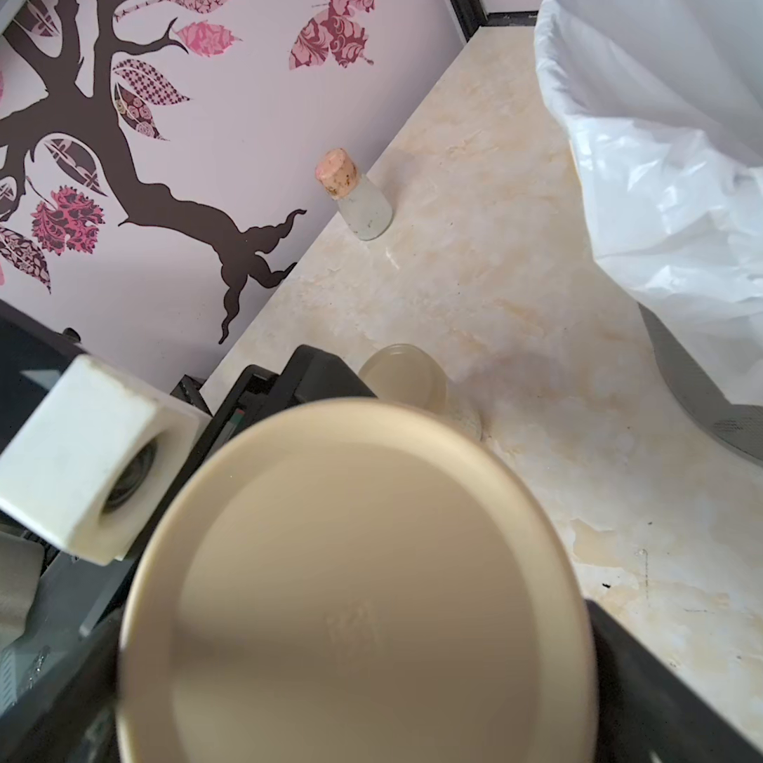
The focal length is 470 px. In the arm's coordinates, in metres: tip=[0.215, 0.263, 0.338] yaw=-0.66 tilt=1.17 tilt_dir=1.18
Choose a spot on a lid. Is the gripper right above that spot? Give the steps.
Lid: at (359, 628)
Going straight down, the gripper lands at: (357, 634)
Error right in the picture ≈ 0.009 m
Error up in the picture ≈ -0.002 m
Picture right, in the arm's axes = (cos(yaw), sin(yaw)) = (cos(-0.66), sin(-0.66)) = (0.790, -0.613)
Picture up, in the arm's axes = (-sin(yaw), cos(yaw)) = (0.613, 0.790)
Move = error right × picture right + error up × picture up = 0.009 × (0.790, -0.613) + (-0.002) × (0.613, 0.790) = (0.006, -0.007) m
Goal = tip + move = (0.215, 0.263) + (0.006, -0.007) = (0.221, 0.256) m
Distance to move = √(0.006² + (-0.007)²) = 0.009 m
Lined up (within 0.02 m)? 0.009 < 0.02, so yes
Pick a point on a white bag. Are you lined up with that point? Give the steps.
White bag: at (728, 78)
Going straight down, the gripper lands at: (357, 634)
Error right in the picture ≈ 0.161 m
Error up in the picture ≈ 0.253 m
Picture right, in the arm's axes = (cos(yaw), sin(yaw)) = (cos(-0.66), sin(-0.66)) = (0.790, -0.613)
Picture up, in the arm's axes = (-sin(yaw), cos(yaw)) = (0.613, 0.790)
Move = error right × picture right + error up × picture up = 0.161 × (0.790, -0.613) + 0.253 × (0.613, 0.790) = (0.282, 0.101) m
Goal = tip + move = (0.215, 0.263) + (0.282, 0.101) = (0.497, 0.364) m
Distance to move = √(0.282² + 0.101²) = 0.300 m
Lined up (within 0.02 m)? 0.300 ≥ 0.02, so no
